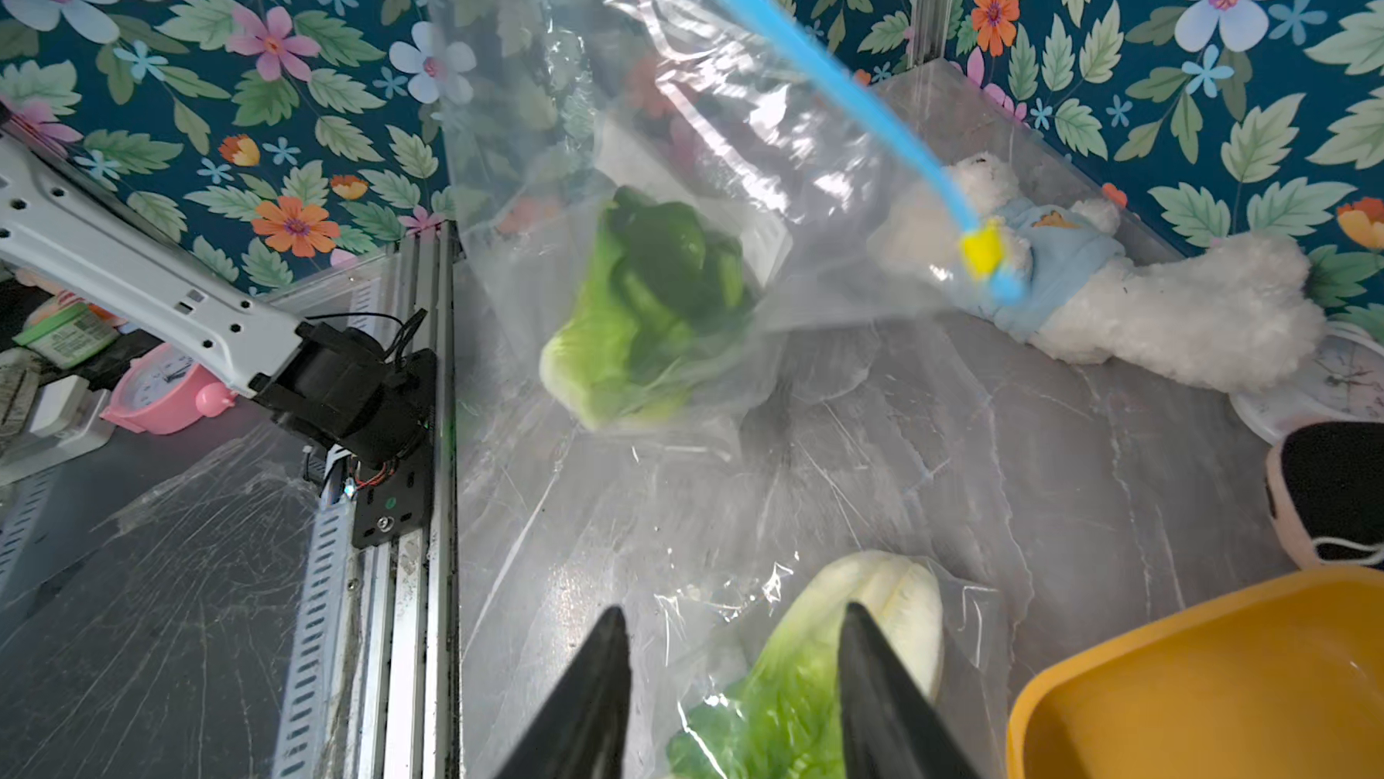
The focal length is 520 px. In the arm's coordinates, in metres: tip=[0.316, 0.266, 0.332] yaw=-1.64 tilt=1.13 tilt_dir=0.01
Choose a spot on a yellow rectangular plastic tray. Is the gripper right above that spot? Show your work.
Yellow rectangular plastic tray: at (1262, 702)
Going straight down, the gripper lands at: (788, 725)
Offset right in the image: about 0.275 m
Offset up in the image: about 0.014 m
Image right, in the arm's axes = (cos(yaw), sin(yaw)) = (cos(-1.64), sin(-1.64)) = (-0.069, -0.998)
Image up, in the arm's axes = (-sin(yaw), cos(yaw)) = (0.998, -0.069)
Move = offset right * image right + offset up * image up = 0.275 * (-0.069, -0.998) + 0.014 * (0.998, -0.069) = (-0.005, -0.275) m
Goal = tip + move = (0.316, 0.266) + (-0.005, -0.275) = (0.311, -0.009) m
Length of the move = sqrt((-0.005)^2 + (-0.275)^2) = 0.275 m
Lined up (within 0.02 m)? 0.275 >= 0.02, so no
